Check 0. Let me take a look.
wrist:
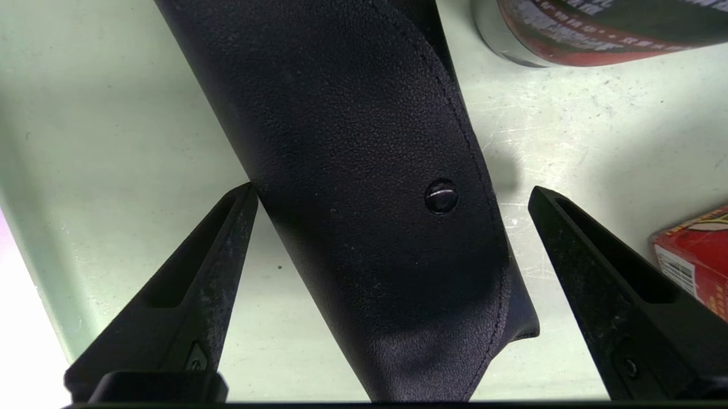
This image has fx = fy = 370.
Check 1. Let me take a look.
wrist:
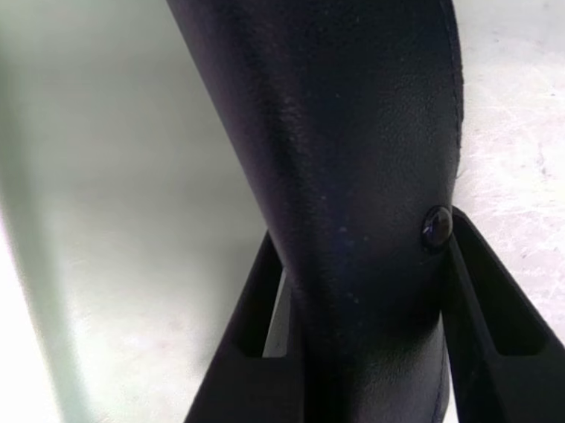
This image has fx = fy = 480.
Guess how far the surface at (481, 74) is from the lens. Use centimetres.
about 13 cm

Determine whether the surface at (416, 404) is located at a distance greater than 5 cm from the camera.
yes

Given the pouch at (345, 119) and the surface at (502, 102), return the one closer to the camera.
the pouch at (345, 119)

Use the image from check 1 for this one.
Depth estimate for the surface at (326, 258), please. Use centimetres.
about 8 cm

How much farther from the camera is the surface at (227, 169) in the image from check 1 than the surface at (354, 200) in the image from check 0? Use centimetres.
5 cm

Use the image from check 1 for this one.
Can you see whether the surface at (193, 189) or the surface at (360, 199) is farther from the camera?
the surface at (193, 189)

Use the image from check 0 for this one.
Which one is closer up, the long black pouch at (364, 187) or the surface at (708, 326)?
the surface at (708, 326)

